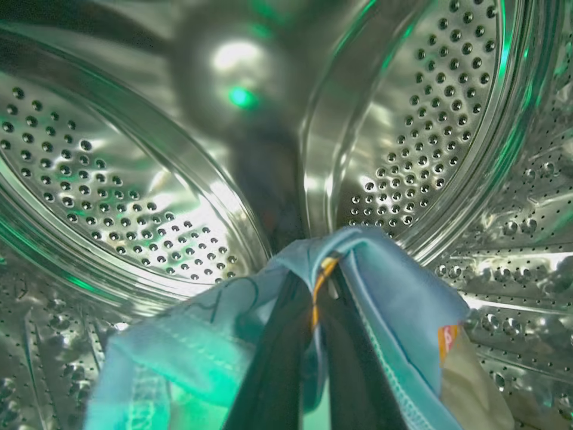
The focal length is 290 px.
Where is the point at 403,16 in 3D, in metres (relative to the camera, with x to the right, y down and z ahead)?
(0.097, -0.166, 0.226)

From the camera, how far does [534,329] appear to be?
202 mm

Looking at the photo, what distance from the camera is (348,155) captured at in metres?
0.29

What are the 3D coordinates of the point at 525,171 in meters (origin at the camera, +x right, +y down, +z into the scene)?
(0.216, -0.039, 0.236)

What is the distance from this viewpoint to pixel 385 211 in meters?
0.30

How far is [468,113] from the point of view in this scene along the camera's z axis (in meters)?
0.26

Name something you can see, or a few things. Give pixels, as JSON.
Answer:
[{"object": "clothes", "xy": [401, 292]}, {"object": "drum", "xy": [121, 178]}]

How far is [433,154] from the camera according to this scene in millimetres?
280

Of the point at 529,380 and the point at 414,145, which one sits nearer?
the point at 529,380

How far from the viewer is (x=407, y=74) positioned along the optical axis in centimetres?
25.1

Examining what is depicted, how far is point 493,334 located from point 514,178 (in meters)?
0.14

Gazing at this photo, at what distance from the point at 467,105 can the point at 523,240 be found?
13.4cm

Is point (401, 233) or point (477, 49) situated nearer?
point (477, 49)

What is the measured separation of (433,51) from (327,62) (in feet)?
0.31

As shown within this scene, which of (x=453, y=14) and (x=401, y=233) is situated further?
(x=401, y=233)

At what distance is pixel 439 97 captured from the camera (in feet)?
0.83

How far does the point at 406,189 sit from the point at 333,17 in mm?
175

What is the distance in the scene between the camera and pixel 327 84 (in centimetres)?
25.4
